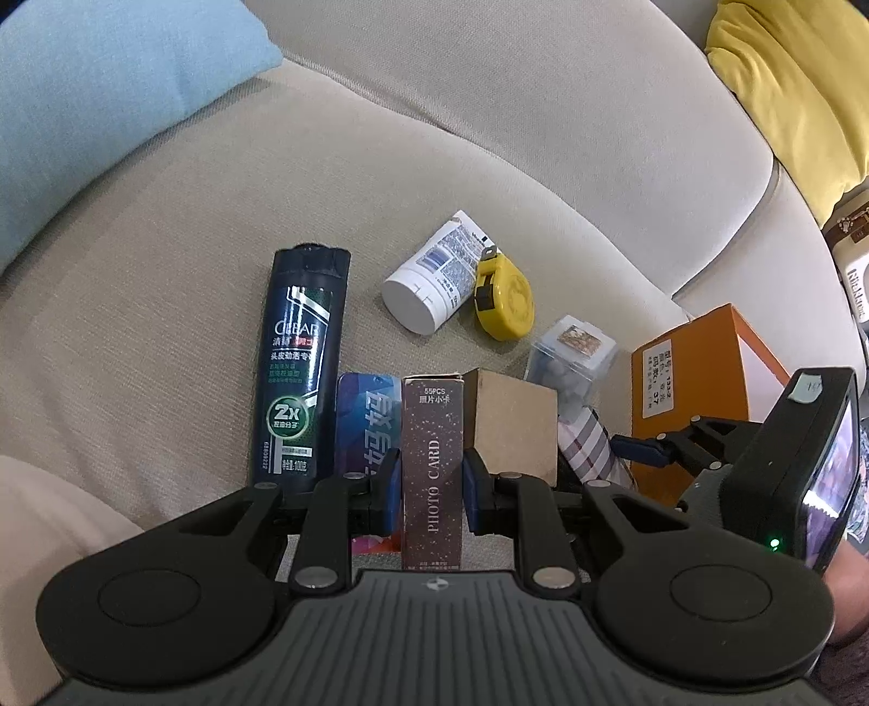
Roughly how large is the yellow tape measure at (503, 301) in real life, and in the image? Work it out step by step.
Real size ≈ 6.2 cm
Opposite edges: (495, 247), (510, 339)
Size in pixels = √((510 − 495)² + (339 − 247)²) = 93 px
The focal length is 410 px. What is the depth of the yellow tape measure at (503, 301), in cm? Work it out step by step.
Distance from the camera = focal length × real size / size in pixels = 410 × 6.2 / 93 = 27.3 cm
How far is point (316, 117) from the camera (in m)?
0.27
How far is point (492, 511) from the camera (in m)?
0.10
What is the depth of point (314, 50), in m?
0.34
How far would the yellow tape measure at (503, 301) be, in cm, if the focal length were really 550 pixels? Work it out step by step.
Distance from the camera = focal length × real size / size in pixels = 550 × 6.2 / 93 = 36.7 cm
